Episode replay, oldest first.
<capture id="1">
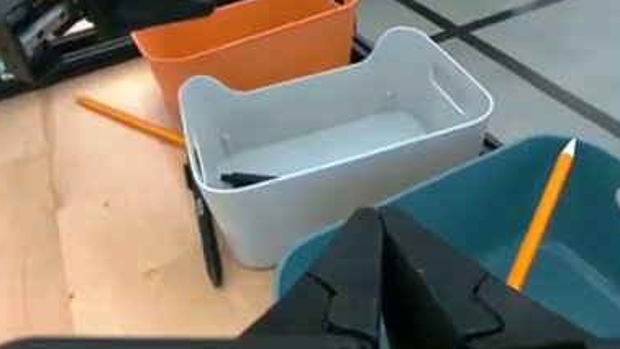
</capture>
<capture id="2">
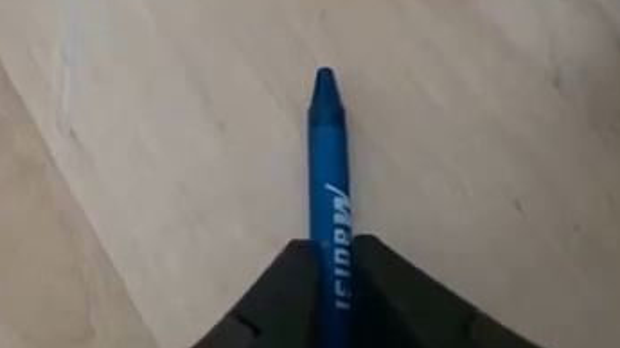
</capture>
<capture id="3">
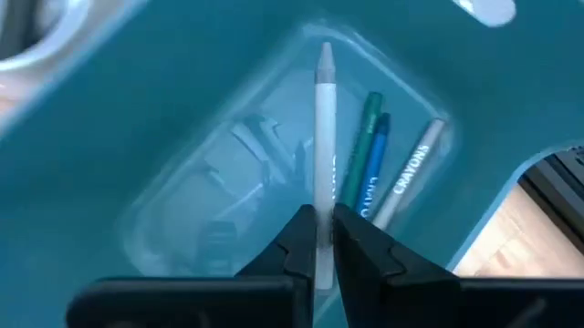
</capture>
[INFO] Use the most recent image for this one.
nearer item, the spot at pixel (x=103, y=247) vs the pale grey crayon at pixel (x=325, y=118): The pale grey crayon at pixel (x=325, y=118).
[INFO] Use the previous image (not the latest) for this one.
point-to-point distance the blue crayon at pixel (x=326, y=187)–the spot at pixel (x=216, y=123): 0.020 meters.
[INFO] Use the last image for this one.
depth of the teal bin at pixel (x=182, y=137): 0.148 meters.
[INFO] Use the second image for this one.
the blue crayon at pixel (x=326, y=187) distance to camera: 0.087 meters.
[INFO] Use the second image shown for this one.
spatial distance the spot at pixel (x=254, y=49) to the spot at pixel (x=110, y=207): 0.034 meters.
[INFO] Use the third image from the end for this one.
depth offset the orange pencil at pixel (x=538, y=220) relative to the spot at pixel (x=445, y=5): -2.126 meters.
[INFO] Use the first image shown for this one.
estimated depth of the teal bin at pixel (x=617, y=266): 0.306 meters.
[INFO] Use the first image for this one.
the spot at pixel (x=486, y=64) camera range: 2.022 meters.
